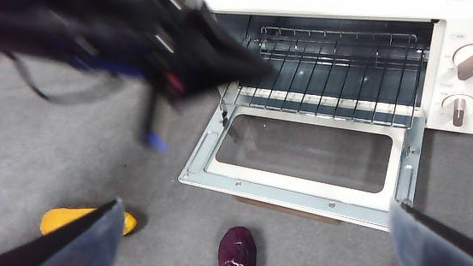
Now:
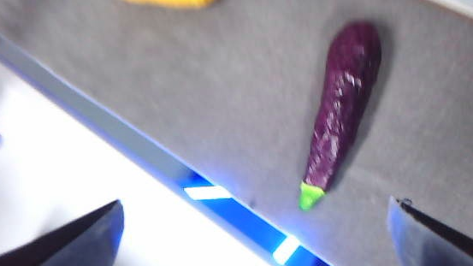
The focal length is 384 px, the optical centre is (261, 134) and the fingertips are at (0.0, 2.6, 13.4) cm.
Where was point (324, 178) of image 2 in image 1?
out of view
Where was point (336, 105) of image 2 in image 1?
out of view
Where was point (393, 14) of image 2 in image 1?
[260, 220]
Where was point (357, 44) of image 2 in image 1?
[236, 240]
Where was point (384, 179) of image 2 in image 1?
out of view
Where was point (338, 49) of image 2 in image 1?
[224, 246]
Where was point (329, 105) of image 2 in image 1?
out of view
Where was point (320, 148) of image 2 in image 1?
out of view
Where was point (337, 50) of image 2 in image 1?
[223, 246]
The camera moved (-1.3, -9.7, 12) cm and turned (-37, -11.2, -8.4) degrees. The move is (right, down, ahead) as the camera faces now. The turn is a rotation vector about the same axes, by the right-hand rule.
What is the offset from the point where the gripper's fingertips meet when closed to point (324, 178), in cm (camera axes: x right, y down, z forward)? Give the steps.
In image 1: out of view, so can't triangulate
Depth by eye ≈ 32.5 cm
Right of the camera = (x - centre x) × depth / focal length = (324 - 261) × 32.5 / 384 = 5.3 cm
Down from the camera = (y - centre y) × depth / focal length = (178 - 134) × 32.5 / 384 = 3.7 cm
From the fingertips = (right, down, depth) - fingertips = (5.3, 3.7, 32.5) - (0.0, 2.6, 13.4) = (5.3, 1.1, 19.1) cm
Would closing now pinch that exact spot? no
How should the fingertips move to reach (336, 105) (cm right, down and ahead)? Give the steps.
In image 1: out of view, so can't triangulate
Depth by eye ≈ 31.2 cm
Right of the camera = (x - centre x) × depth / focal length = (336 - 261) × 31.2 / 384 = 6.1 cm
Down from the camera = (y - centre y) × depth / focal length = (105 - 134) × 31.2 / 384 = -2.4 cm
From the fingertips = (right, down, depth) - fingertips = (6.1, -2.4, 31.2) - (0.0, 2.6, 13.4) = (6.1, -5.0, 17.8) cm
Would closing now pinch that exact spot? no
